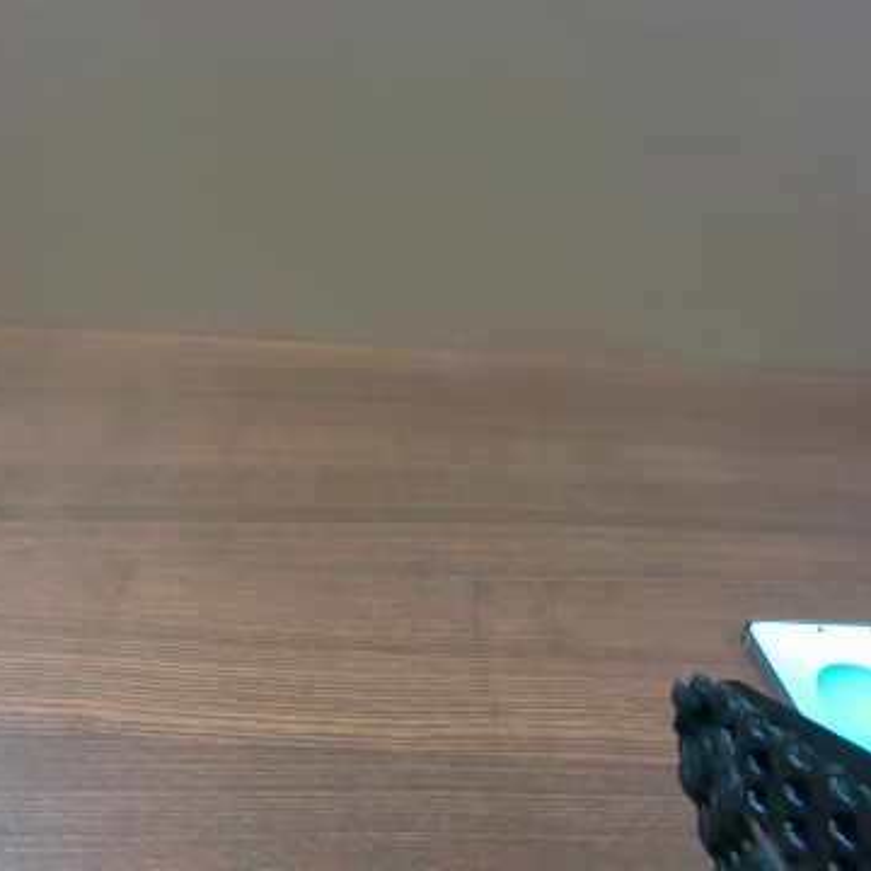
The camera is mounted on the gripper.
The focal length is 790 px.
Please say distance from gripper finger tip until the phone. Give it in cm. 33.5
